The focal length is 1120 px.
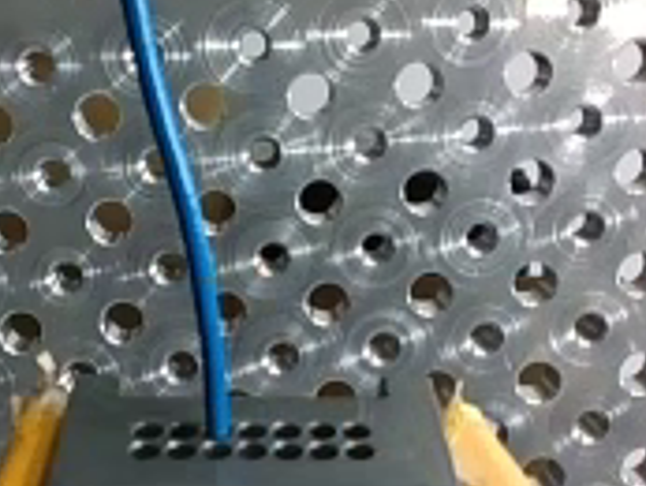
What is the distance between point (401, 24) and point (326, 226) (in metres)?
0.04

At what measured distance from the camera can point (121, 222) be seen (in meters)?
0.21

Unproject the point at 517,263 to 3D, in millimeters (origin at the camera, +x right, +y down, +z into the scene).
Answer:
(37, 4, 219)

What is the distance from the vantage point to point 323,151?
0.694 ft

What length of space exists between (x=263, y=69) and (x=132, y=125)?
1.04 inches

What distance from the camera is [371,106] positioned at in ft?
0.69

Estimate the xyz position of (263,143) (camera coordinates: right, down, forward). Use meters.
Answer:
(-0.011, -0.019, 0.213)

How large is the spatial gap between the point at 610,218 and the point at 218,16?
83 mm

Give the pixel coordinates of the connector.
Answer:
(252, 461)

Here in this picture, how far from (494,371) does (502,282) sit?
0.059 ft

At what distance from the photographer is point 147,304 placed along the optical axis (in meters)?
0.21

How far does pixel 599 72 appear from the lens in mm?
213

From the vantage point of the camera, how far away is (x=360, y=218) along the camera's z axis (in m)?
0.21

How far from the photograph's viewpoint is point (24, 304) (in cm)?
21.2

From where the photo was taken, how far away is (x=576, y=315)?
0.22 metres
